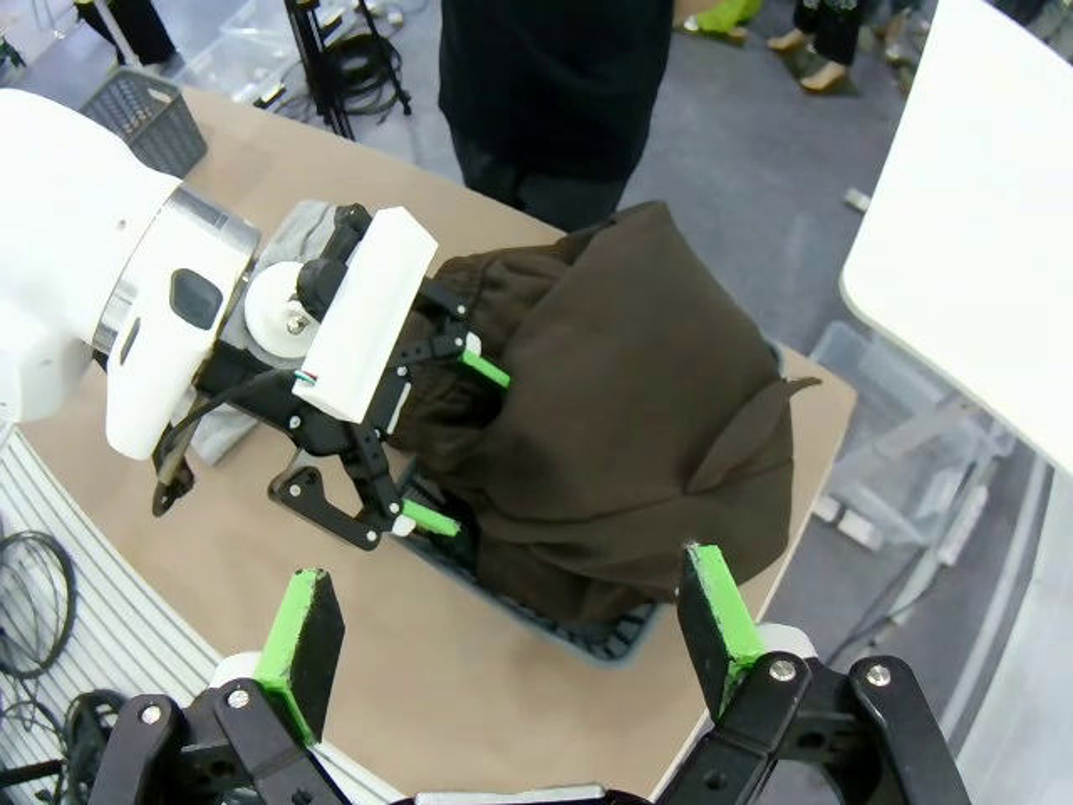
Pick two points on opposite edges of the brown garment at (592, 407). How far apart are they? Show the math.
Physical size: about 27.4 cm
Edge pixels: (545, 246), (649, 597)
Size in the image = sqrt((649 - 545)^2 + (597 - 246)^2) = 366 px
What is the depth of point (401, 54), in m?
2.026
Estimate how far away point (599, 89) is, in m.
0.663
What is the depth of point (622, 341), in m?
0.365
